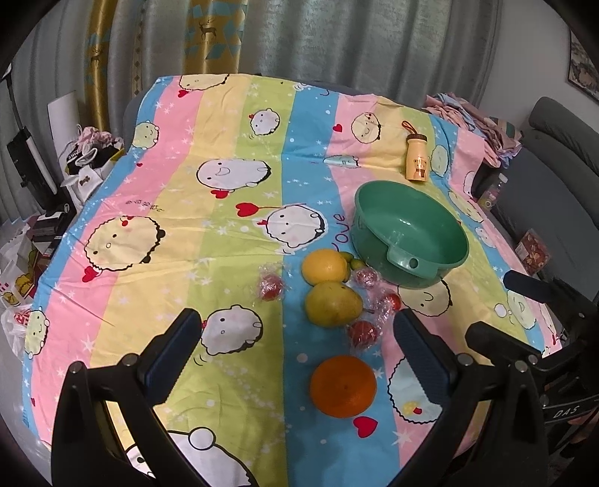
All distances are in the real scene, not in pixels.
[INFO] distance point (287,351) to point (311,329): 42 millimetres.
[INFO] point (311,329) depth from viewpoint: 258 millimetres.
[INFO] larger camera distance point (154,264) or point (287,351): Point (154,264).
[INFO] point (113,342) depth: 189 millimetres.
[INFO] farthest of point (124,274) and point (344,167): Point (344,167).
